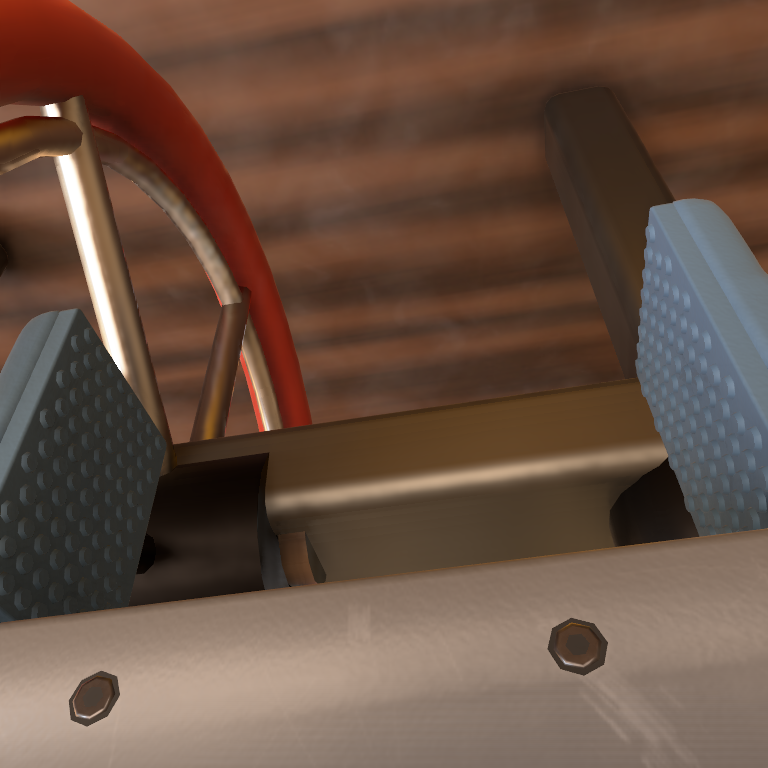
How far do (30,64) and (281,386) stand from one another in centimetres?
20.8

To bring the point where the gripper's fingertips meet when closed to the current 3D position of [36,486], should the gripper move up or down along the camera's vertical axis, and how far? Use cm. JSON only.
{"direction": "down", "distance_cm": 2.3}

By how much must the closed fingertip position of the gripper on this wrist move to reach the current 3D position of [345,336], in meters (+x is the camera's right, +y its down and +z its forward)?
(-0.023, -0.023, 0.338)

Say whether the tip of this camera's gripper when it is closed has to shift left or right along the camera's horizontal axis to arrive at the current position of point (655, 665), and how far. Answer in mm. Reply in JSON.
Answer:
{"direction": "right", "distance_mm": 24}

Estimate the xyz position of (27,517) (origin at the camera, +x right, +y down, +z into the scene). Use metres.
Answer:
(-0.050, 0.019, 0.101)

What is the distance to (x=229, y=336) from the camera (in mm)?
296

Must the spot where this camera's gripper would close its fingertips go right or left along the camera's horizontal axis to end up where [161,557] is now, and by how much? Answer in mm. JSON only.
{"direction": "left", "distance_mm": 59}

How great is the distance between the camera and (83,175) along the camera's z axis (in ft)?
0.639

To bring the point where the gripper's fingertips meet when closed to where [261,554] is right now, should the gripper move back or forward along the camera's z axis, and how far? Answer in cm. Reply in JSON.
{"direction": "forward", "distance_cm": 6.4}

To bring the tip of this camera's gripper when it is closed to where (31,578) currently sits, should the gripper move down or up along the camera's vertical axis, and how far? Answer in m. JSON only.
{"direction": "down", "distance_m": 0.035}

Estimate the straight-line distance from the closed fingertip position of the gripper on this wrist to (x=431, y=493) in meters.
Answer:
0.080

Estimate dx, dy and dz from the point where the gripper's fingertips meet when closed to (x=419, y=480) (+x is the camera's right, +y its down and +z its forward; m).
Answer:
(0.012, 0.035, 0.069)

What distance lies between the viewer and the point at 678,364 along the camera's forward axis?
0.109m

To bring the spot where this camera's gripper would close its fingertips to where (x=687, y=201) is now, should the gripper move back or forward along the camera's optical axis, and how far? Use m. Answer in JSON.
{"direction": "back", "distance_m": 0.022}

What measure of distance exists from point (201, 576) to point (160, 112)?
0.482ft

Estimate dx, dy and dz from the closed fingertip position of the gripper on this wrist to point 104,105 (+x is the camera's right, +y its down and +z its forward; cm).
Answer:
(-7.9, -7.2, 7.6)

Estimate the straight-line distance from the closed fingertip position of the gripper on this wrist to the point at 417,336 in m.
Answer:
0.341

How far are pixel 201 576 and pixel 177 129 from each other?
0.491 ft

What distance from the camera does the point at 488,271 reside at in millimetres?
434

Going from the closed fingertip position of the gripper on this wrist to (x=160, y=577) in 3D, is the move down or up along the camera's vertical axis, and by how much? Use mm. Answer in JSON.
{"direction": "down", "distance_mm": 61}
